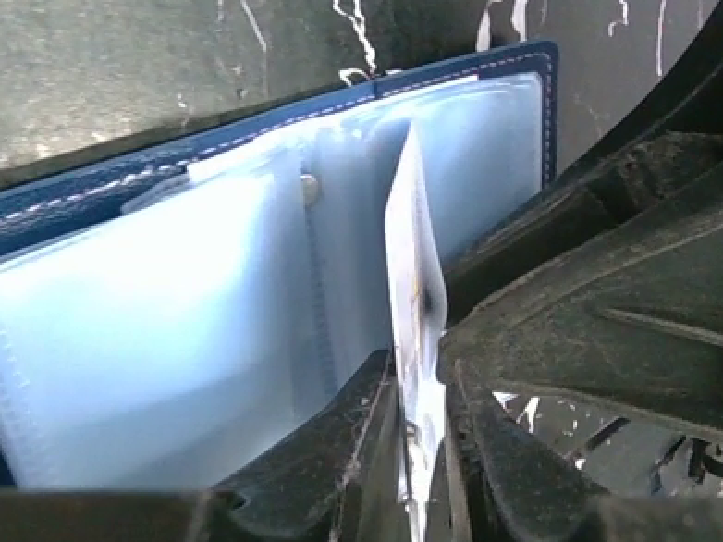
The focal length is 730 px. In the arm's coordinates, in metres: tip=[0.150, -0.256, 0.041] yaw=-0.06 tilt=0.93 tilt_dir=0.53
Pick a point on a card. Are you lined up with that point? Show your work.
Card: pixel (413, 232)
Spot straight below the gripper: (418, 373)
Offset right in the image ≈ 0.006 m
Offset up in the image ≈ 0.028 m
Image right, in the arm's axes = (cos(yaw), sin(yaw)) = (cos(-0.06), sin(-0.06)) = (0.998, -0.060)
Image up, in the arm's axes = (-sin(yaw), cos(yaw)) = (0.060, 0.998)
Move = offset right * image right + offset up * image up = 0.006 * (0.998, -0.060) + 0.028 * (0.060, 0.998) = (0.008, 0.028) m
Target = tip + move = (0.150, -0.256) + (0.008, 0.028) = (0.158, -0.228) m
Length of the move = sqrt(0.008^2 + 0.028^2) = 0.029 m
Lined up (within 0.02 m)? 0.029 >= 0.02, so no
